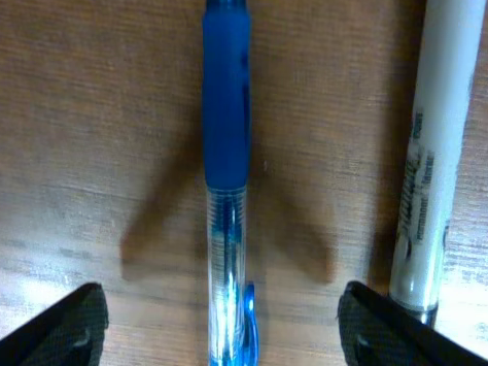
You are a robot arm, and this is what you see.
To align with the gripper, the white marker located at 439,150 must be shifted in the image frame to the left.
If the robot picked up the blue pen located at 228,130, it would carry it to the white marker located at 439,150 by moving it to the right in the frame.
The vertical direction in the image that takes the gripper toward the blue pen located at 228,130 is up.
